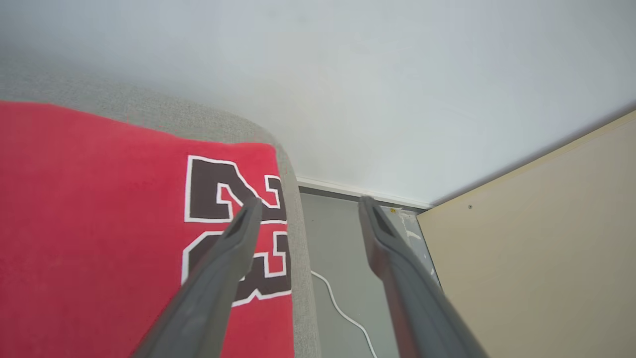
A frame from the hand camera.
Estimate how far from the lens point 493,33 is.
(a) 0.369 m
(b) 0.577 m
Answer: a
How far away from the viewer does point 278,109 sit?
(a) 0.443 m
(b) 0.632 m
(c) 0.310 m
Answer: a
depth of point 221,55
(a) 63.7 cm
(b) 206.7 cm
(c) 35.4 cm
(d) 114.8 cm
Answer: c
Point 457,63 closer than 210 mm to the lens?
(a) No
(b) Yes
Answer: a
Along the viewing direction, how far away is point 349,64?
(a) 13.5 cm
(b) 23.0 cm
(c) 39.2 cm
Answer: c
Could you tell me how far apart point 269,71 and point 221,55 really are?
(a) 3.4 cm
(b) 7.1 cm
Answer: b
